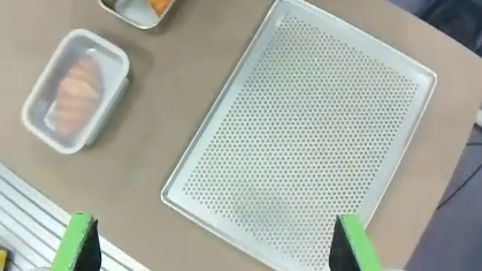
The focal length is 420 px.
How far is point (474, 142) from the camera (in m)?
1.433
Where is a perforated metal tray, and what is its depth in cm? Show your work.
Location: (304, 135)
Opposite edges: (241, 248), (363, 33)
Apparent span = sqrt((363 - 241)**2 + (248 - 33)**2) = 247 px
Physical span ~ 40.8 cm
Distance = focal length * physical span / apparent span = 420 * 40.8 / 247 = 69.4 cm
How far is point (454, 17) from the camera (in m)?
1.303
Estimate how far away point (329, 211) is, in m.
0.626
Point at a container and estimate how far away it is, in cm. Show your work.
Location: (82, 43)
Opposite edges: (46, 143), (108, 41)
Apparent span = sqrt((108 - 46)**2 + (143 - 41)**2) = 119 px
Physical span ~ 19.4 cm
Distance = focal length * physical span / apparent span = 420 * 19.4 / 119 = 68.5 cm
